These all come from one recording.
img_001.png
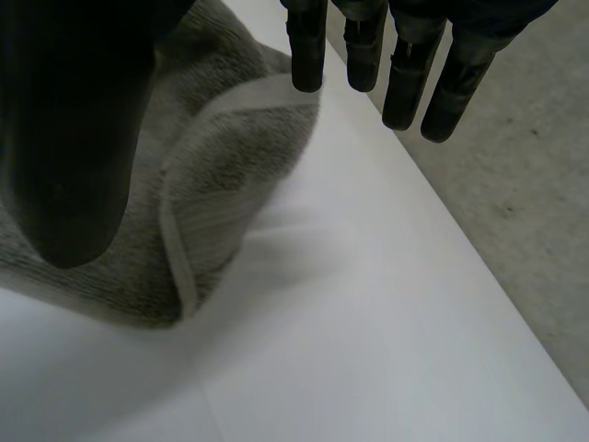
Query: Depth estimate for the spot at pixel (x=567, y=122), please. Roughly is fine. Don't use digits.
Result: Fifty centimetres.
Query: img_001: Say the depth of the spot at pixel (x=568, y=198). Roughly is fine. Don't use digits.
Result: Fifty-one centimetres.
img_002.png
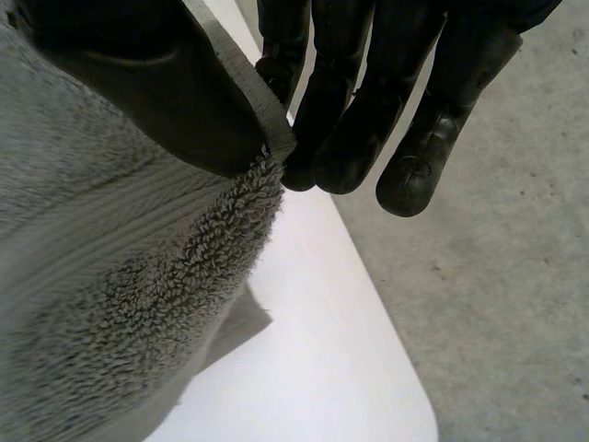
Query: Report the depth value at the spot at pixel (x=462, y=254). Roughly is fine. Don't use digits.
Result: Fifty-five centimetres.
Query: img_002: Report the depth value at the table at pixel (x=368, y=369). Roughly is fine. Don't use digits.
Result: Fifty centimetres.
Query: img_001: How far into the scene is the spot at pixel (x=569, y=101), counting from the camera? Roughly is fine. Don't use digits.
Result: Fifty centimetres.
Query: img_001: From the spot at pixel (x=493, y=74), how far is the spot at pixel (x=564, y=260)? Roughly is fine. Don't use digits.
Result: Thirty centimetres.
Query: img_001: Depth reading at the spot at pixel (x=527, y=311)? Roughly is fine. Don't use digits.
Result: Fifty-five centimetres.
